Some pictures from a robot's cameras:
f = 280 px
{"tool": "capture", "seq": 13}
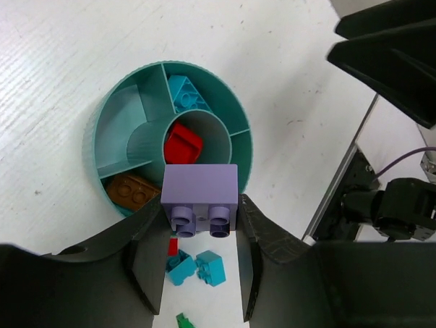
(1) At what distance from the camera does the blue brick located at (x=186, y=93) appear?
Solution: Depth: 26.9 cm.
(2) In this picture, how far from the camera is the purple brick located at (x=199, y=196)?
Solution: 11.8 cm from the camera.
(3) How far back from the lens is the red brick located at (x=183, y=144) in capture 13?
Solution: Somewhere near 25.4 cm.
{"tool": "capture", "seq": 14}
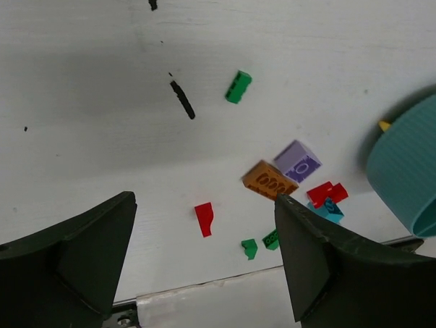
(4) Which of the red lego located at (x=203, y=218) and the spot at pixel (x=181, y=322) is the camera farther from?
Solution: The spot at pixel (x=181, y=322).
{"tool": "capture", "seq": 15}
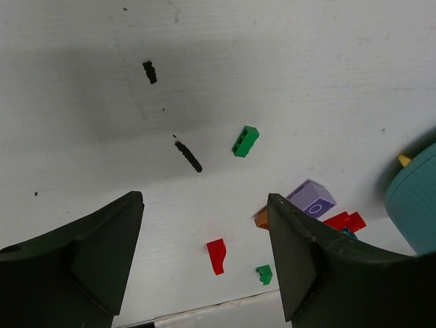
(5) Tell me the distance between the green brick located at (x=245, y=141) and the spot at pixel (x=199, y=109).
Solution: Around 4.4 cm, point to point.
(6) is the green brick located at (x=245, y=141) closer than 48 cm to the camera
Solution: yes
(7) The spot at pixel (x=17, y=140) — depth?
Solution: 17.1 cm from the camera.
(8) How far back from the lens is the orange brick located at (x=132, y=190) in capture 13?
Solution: 25.6 cm.
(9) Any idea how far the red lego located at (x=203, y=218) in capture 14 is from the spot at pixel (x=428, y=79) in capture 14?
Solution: About 26.8 cm apart.
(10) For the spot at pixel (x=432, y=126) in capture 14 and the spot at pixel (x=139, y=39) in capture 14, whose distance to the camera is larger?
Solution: The spot at pixel (x=432, y=126) in capture 14, it's more distant.
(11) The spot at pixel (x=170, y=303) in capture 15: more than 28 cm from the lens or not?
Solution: yes
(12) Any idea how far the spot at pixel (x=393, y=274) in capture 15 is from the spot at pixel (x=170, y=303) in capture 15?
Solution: Around 42.1 cm.
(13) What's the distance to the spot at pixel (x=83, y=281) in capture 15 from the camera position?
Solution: Roughly 8.2 cm.
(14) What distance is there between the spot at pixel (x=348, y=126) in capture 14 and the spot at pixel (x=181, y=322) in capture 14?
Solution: About 47.9 cm, straight-line.
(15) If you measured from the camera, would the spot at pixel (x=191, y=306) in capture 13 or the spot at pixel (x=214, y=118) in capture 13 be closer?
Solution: Closer: the spot at pixel (x=214, y=118) in capture 13
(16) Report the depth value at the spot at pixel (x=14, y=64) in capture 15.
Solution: 14.2 cm, roughly.
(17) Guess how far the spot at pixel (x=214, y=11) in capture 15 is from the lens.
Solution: The camera is 14.9 cm from the spot at pixel (x=214, y=11) in capture 15.
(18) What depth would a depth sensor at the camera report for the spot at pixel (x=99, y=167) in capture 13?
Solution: Roughly 27.0 cm from the viewpoint.
